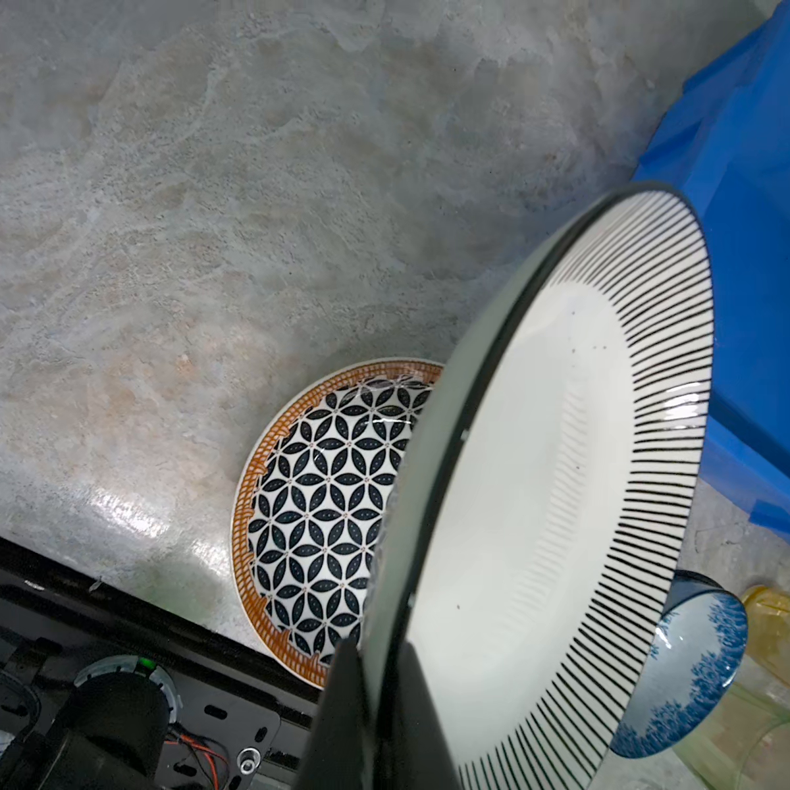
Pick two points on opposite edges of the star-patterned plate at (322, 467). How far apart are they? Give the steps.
Actual span: about 16.7 cm
Edges: (270, 650), (360, 364)
Span in pixels = sqrt((360 - 270)^2 + (650 - 364)^2) = 300 px
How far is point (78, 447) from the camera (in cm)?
27.3
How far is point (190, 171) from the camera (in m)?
0.276
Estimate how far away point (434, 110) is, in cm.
30.8
